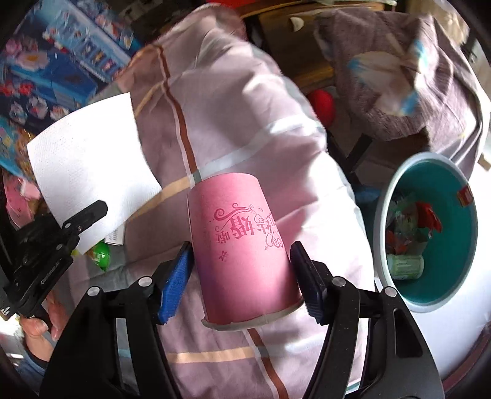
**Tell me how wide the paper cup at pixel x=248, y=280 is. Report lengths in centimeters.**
4.9 centimeters.

